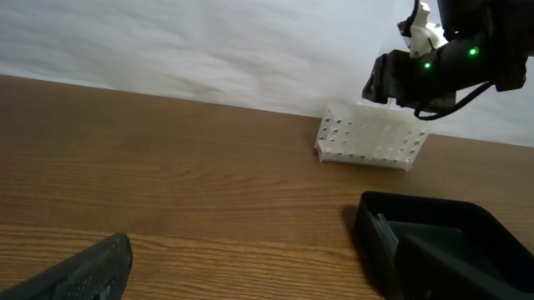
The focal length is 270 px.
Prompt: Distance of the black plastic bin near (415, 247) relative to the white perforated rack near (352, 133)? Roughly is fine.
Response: 39 centimeters.

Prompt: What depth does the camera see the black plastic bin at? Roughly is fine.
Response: 9 centimeters.

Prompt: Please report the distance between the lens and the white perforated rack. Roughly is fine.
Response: 46 centimeters.

